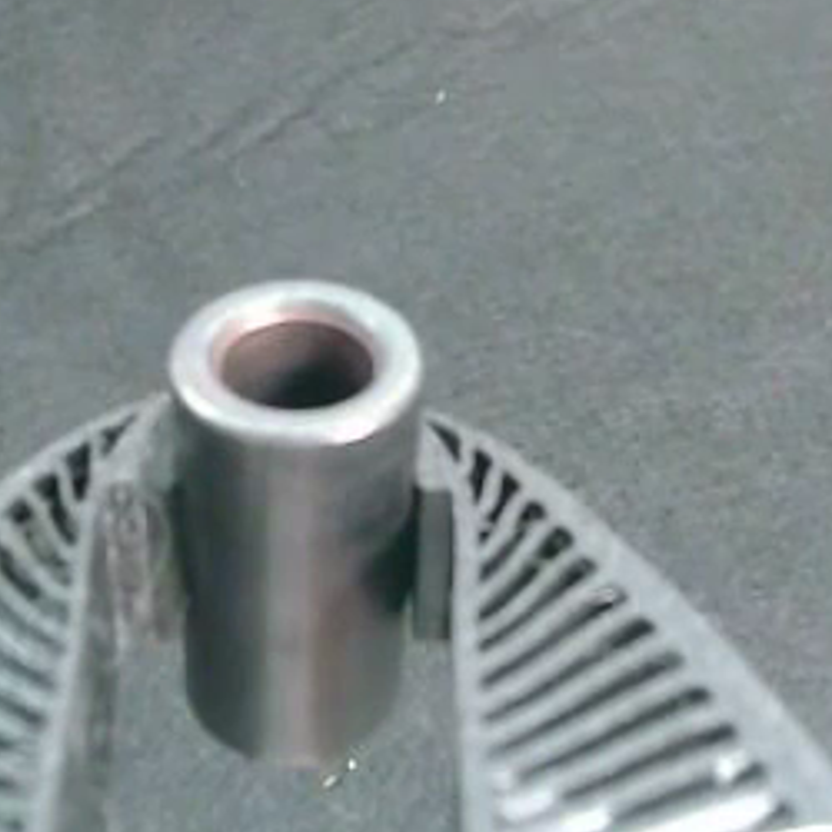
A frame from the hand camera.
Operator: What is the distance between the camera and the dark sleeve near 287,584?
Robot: Roughly 116mm from the viewpoint.
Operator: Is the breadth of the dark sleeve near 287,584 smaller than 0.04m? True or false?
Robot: True
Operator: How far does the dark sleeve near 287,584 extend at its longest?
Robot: My estimate is 43mm.
